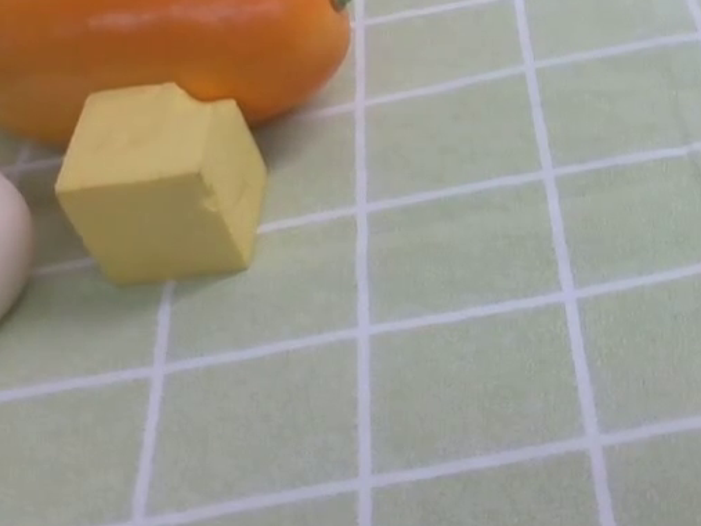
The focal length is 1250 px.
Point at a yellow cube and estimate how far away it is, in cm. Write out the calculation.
Pixel: (165, 168)
Endpoints: (57, 195), (264, 169)
Size in the image = √((264 - 57)² + (195 - 169)²) = 209 px
Actual size ≈ 5.3 cm
Depth = focal length × actual size / size in the image = 1250 × 5.3 / 209 = 31.7 cm
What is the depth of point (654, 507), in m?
0.254
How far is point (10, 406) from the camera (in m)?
0.301
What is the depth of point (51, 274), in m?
0.329
